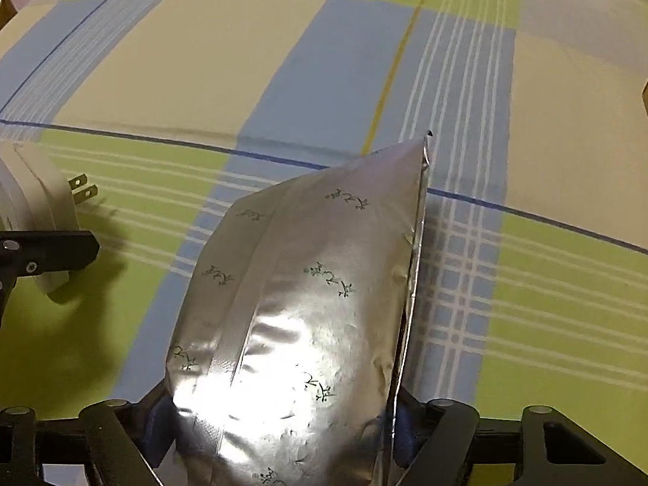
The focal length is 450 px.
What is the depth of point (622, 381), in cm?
15.2
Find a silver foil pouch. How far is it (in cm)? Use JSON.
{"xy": [291, 337], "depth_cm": 11.1}
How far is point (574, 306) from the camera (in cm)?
17.1
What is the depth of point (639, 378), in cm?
15.0
